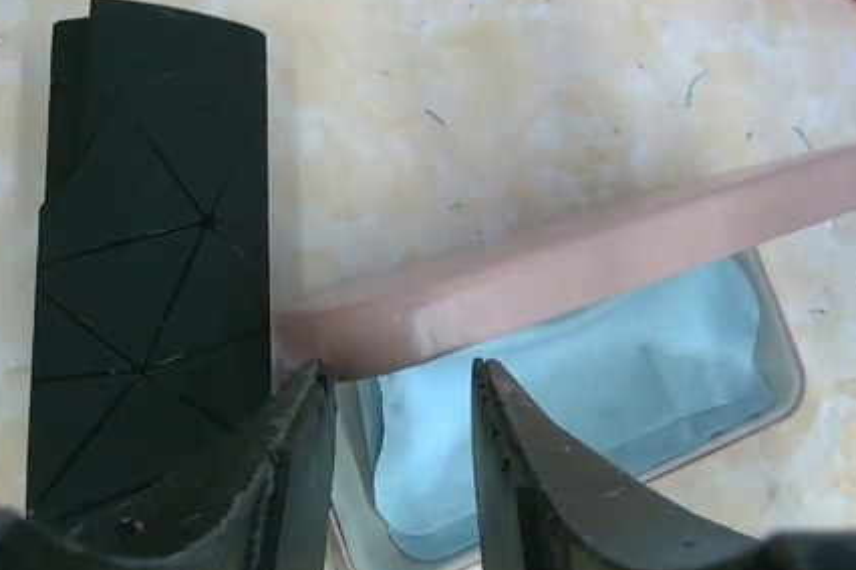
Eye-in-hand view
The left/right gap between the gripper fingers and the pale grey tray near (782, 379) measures 0.125 m to the right.
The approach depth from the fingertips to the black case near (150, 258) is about 0.037 m.
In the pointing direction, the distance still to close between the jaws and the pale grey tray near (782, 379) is 0.061 m.
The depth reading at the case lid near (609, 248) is 0.163 m.
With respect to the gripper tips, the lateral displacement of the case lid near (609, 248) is 0.042 m to the right.
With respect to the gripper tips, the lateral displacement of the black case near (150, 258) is 0.058 m to the left.
